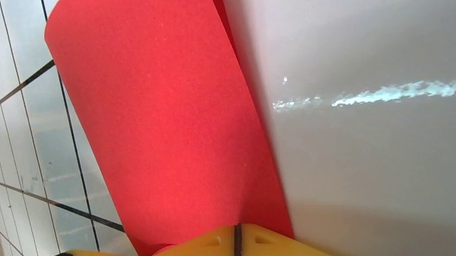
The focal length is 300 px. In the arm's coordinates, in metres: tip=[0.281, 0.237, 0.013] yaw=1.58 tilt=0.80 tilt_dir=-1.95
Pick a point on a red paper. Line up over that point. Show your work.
Red paper: pixel (137, 38)
Where the gripper would land: (246, 237)
Offset right in the picture ≈ -0.038 m
Offset up in the picture ≈ 0.063 m
Picture right, in the arm's axes = (cos(yaw), sin(yaw)) = (cos(1.58), sin(1.58)) = (-0.009, 1.000)
Picture up, in the arm's axes = (-sin(yaw), cos(yaw)) = (-1.000, -0.009)
Move = offset right × picture right + offset up × picture up = -0.038 × (-0.009, 1.000) + 0.063 × (-1.000, -0.009) = (-0.063, -0.039) m
Goal = tip + move = (0.281, 0.237) + (-0.063, -0.039) = (0.218, 0.198) m
Distance to move = √((-0.063)² + (-0.039)²) = 0.074 m
Lined up before moving (within 0.02 m)? 0.074 ≥ 0.02, so no
